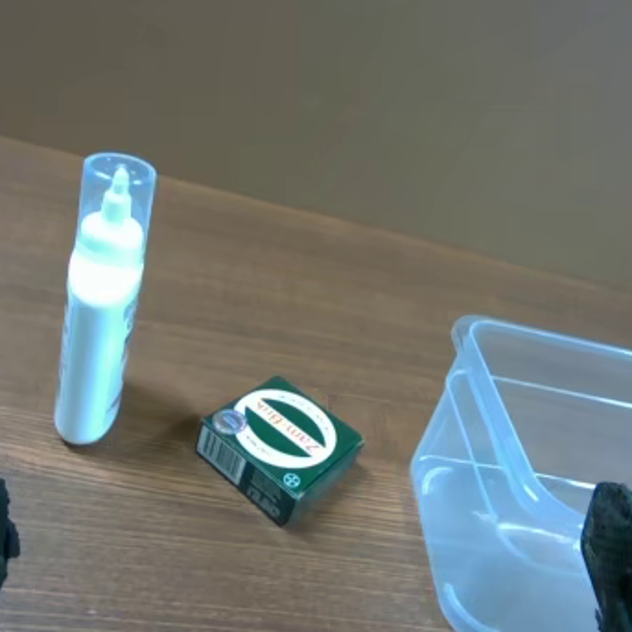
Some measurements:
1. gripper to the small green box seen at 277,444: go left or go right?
Left.
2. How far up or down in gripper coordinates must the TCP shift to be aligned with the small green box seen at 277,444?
Down by 12.3 cm.
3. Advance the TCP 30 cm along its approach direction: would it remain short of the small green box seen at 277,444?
No.
